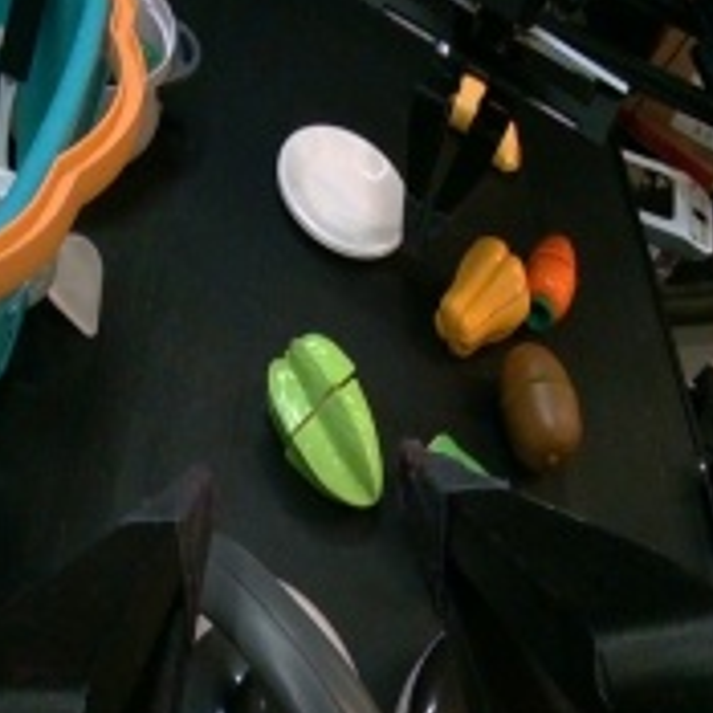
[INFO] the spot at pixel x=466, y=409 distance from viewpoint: 0.418 m
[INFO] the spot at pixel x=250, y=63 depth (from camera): 0.522 m
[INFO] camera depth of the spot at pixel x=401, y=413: 0.397 m
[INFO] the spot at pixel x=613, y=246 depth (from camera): 0.574 m
